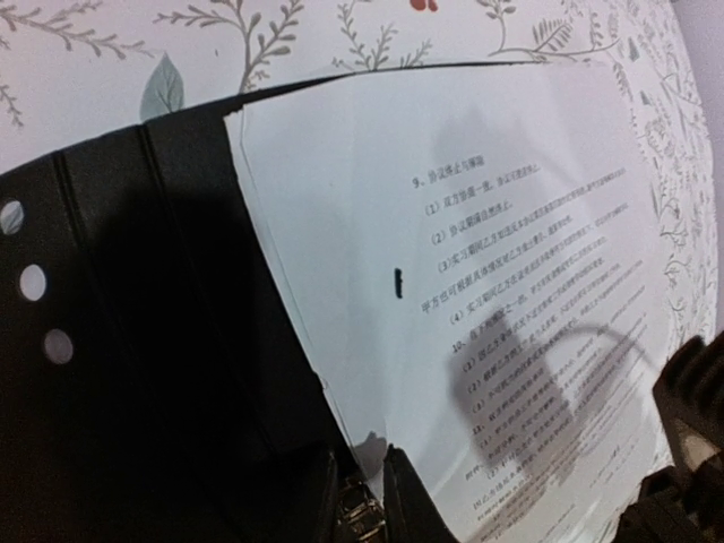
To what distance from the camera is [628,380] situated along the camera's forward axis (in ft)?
0.609

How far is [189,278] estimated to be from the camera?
0.258 feet

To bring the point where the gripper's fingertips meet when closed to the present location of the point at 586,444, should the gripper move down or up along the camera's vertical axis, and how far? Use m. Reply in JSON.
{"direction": "down", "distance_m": 0.040}

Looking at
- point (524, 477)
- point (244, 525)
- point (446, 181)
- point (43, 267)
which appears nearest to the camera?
point (43, 267)

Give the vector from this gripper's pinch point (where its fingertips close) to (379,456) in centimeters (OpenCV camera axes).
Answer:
(0.6, 0.2, 0.8)

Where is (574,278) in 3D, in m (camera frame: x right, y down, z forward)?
(0.092, 0.005, 0.147)

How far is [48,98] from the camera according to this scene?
0.202 ft

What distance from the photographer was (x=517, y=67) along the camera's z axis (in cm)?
13.2

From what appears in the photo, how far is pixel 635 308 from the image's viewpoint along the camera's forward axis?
186 millimetres

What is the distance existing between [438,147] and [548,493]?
0.165m

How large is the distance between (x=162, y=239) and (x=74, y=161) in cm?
2.7

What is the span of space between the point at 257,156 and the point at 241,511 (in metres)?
0.090

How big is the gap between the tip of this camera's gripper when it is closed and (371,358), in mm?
29

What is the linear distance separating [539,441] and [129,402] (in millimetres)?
151

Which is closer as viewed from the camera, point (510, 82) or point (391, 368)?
point (391, 368)

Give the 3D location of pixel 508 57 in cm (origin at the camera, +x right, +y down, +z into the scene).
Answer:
(5.9, -8.3, 13.0)

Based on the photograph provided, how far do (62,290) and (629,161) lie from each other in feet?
0.858

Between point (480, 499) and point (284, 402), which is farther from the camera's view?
point (480, 499)

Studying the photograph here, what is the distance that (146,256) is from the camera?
0.243ft

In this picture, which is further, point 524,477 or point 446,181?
point 524,477

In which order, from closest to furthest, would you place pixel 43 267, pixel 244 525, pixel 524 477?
1. pixel 43 267
2. pixel 244 525
3. pixel 524 477

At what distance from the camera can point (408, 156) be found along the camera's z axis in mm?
105

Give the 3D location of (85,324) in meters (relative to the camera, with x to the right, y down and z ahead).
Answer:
(-0.058, 0.012, 0.068)

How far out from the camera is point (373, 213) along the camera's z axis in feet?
0.327

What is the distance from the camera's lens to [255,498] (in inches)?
3.37

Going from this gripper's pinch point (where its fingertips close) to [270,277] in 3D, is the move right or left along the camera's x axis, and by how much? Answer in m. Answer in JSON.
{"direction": "left", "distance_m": 0.021}

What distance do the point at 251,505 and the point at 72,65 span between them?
11.7 centimetres
